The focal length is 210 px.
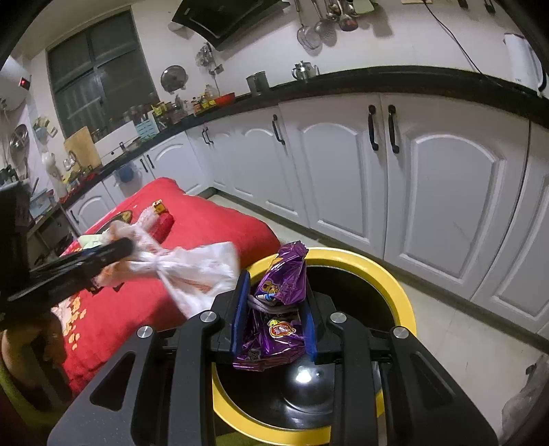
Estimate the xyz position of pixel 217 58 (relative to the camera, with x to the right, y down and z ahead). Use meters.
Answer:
(-0.544, -1.617, 1.516)

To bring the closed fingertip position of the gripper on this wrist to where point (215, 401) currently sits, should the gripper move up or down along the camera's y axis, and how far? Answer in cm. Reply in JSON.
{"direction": "down", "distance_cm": 15.6}

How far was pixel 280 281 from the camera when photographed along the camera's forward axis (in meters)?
0.099

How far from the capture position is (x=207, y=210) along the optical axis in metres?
0.392

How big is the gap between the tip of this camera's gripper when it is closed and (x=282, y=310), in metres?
0.033

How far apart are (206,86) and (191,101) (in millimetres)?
279

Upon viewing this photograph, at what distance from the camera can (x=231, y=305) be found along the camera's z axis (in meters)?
0.085

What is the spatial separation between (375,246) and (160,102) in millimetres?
2339

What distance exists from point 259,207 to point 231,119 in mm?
630

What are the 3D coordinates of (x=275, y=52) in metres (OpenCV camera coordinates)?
(0.018, -1.173, 1.077)

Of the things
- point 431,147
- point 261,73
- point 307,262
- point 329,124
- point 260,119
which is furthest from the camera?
point 261,73

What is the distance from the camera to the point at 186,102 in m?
1.867

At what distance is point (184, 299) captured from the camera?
154mm

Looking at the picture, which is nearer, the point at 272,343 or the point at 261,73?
the point at 272,343

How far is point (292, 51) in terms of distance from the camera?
99.2 cm

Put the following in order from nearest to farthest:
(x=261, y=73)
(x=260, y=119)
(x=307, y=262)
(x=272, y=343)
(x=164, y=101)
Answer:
(x=272, y=343)
(x=307, y=262)
(x=260, y=119)
(x=261, y=73)
(x=164, y=101)

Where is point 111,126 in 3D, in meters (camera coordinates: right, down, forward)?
(-1.694, -1.034, 1.542)

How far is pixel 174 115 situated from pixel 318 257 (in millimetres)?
2210

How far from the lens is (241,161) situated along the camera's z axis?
1.159 meters

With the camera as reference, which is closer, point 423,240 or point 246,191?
point 423,240

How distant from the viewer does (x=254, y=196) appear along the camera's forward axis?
130.3 centimetres

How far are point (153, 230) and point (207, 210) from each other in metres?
0.113

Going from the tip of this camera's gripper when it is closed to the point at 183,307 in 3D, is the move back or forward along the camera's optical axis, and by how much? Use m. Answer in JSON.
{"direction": "forward", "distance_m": 0.022}

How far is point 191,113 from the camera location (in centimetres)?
190.4

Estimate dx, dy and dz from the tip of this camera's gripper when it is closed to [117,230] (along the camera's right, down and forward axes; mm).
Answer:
(-159, -31, 42)

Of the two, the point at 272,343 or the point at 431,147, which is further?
the point at 431,147

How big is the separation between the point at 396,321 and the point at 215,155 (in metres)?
1.453
